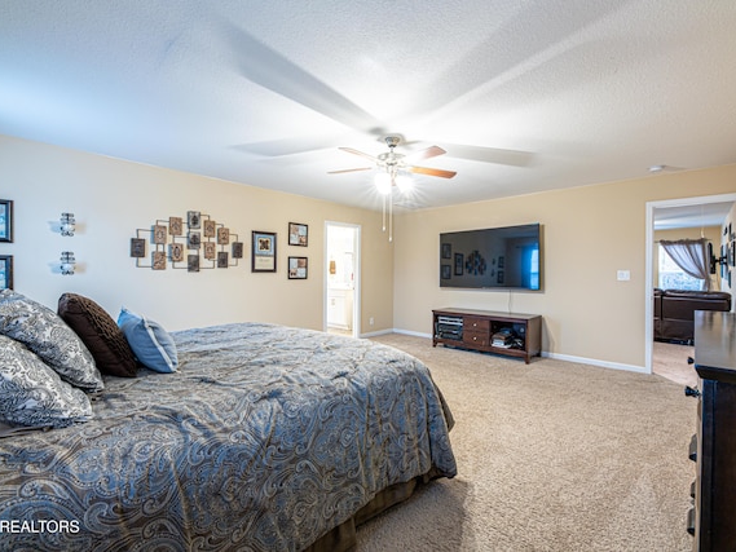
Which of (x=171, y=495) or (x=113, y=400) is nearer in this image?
(x=171, y=495)

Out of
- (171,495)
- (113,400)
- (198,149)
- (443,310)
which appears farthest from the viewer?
(443,310)

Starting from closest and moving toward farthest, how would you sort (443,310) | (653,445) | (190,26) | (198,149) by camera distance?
(190,26) < (653,445) < (198,149) < (443,310)

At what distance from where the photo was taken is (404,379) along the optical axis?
1.93 m

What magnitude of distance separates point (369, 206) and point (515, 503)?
193 inches

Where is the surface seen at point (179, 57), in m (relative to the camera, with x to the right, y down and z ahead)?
(-1.00, -1.16, 1.98)

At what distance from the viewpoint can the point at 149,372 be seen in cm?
180

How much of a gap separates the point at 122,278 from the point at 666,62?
15.4 ft

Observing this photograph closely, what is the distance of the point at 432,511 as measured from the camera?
1.83m

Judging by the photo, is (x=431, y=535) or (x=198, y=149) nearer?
(x=431, y=535)

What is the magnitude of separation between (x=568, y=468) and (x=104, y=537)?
7.59 ft

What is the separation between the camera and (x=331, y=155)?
356 centimetres

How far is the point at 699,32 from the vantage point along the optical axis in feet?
5.53

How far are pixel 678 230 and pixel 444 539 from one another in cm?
1049

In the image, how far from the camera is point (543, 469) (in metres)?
2.18

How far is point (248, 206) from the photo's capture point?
4809 millimetres

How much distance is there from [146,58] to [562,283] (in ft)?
16.2

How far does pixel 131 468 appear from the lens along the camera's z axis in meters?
1.03

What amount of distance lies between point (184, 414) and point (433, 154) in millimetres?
2338

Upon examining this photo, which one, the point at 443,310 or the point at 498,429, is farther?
the point at 443,310

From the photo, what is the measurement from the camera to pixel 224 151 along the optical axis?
348 cm

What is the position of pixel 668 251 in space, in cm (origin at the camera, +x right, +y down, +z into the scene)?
(745, -61, 891)

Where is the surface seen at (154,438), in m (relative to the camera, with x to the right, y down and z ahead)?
(-0.65, 0.50, 1.14)
